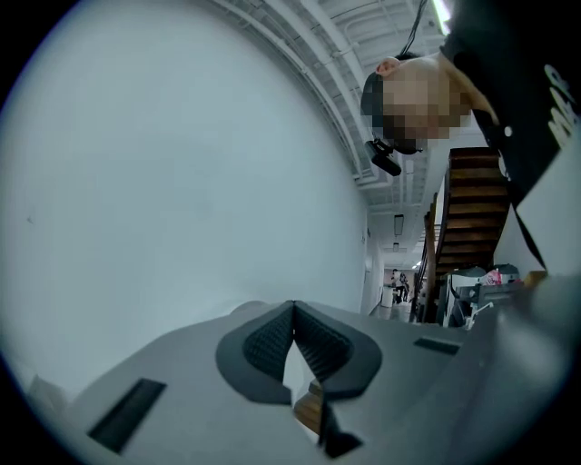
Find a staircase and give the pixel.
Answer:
(467, 208)

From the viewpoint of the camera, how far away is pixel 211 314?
33.5cm

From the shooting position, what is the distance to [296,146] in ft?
2.11

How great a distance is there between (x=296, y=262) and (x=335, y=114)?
140.0 cm

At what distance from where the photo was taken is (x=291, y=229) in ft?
2.00

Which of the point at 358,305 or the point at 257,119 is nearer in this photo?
the point at 257,119

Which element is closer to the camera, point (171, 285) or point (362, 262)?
point (171, 285)

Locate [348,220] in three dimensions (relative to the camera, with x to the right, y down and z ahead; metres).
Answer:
(0.502, -0.122, 1.155)

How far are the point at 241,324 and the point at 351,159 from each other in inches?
70.96

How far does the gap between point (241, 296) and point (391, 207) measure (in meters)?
2.75

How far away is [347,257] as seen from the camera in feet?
3.66

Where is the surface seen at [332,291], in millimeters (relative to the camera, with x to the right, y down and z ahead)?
(295, 414, 912)

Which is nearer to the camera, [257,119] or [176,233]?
[176,233]

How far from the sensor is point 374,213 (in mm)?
2284

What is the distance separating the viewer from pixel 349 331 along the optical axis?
0.203ft

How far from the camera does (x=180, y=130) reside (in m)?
0.27

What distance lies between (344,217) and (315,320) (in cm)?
111.4

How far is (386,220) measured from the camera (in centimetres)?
253.4
